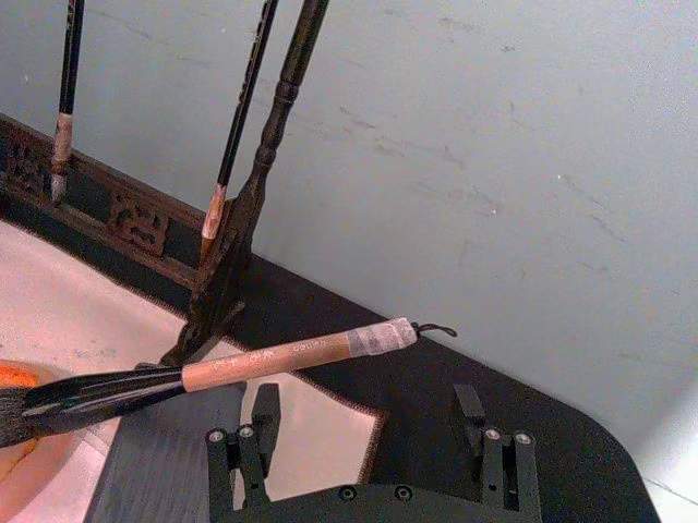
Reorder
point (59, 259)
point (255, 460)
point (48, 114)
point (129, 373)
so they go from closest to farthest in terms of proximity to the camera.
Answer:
point (255, 460) < point (129, 373) < point (59, 259) < point (48, 114)

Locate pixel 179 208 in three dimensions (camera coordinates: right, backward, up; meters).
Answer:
(-0.114, -0.292, 0.036)

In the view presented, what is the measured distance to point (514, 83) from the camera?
1.216 ft

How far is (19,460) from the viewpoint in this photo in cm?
21.6

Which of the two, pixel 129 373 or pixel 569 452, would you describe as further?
pixel 569 452

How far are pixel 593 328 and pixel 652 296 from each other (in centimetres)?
5.9

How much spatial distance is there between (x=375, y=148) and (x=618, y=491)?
37.9cm

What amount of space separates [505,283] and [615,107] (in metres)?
0.18

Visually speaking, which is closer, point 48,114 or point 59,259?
point 59,259

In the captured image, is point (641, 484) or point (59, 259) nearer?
point (59, 259)

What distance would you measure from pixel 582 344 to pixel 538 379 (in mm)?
61

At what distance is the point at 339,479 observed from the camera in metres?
0.28

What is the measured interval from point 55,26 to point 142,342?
0.40m

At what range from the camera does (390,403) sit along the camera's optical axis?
360 millimetres

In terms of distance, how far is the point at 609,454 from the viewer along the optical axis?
1.330 ft

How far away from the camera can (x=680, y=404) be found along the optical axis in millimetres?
431

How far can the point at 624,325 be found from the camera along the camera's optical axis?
41.8cm

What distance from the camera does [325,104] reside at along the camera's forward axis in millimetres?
421

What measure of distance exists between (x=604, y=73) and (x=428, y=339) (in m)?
0.29

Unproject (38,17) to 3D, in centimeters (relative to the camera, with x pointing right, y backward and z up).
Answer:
(-34.4, -47.7, 27.3)

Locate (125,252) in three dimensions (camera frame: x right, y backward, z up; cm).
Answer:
(-16.2, -31.4, 0.7)

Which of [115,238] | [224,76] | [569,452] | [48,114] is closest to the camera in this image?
[115,238]

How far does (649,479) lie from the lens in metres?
0.47
